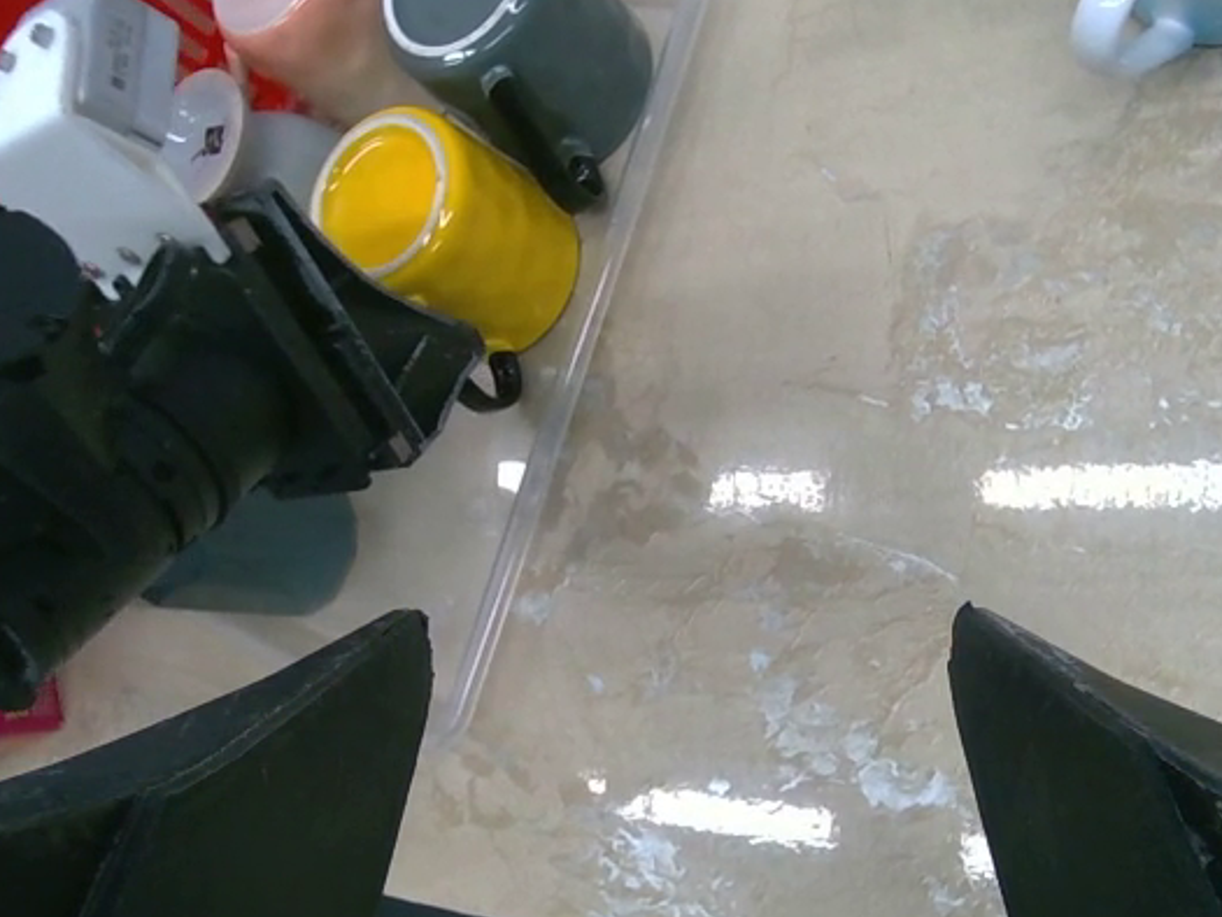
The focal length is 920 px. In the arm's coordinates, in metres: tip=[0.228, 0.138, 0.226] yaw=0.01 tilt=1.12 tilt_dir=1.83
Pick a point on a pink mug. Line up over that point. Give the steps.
Pink mug: at (308, 3)
Where the gripper would land: (953, 662)
Gap right in the image ≈ -0.238 m
Gap up in the image ≈ 0.284 m
Image right, in the arm's axes = (cos(yaw), sin(yaw)) = (cos(0.01), sin(0.01)) = (1.000, 0.010)
Image up, in the arm's axes = (-sin(yaw), cos(yaw)) = (-0.010, 1.000)
Move = gap right * image right + gap up * image up = -0.238 * (1.000, 0.010) + 0.284 * (-0.010, 1.000) = (-0.241, 0.282) m
Target = tip + move = (0.228, 0.138) + (-0.241, 0.282) = (-0.013, 0.420) m
Length of the move = sqrt((-0.241)^2 + 0.282^2) = 0.371 m
Lined up before the move (within 0.02 m)? 0.371 >= 0.02, so no
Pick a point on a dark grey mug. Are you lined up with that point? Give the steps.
Dark grey mug: at (517, 43)
Where the gripper would land: (953, 662)
Gap right in the image ≈ -0.134 m
Gap up in the image ≈ 0.237 m
Image right, in the arm's axes = (cos(yaw), sin(yaw)) = (cos(0.01), sin(0.01)) = (1.000, 0.010)
Image up, in the arm's axes = (-sin(yaw), cos(yaw)) = (-0.010, 1.000)
Move = gap right * image right + gap up * image up = -0.134 * (1.000, 0.010) + 0.237 * (-0.010, 1.000) = (-0.136, 0.236) m
Target = tip + move = (0.228, 0.138) + (-0.136, 0.236) = (0.092, 0.374) m
Length of the move = sqrt((-0.136)^2 + 0.236^2) = 0.272 m
Lined up (within 0.02 m)? 0.272 >= 0.02, so no
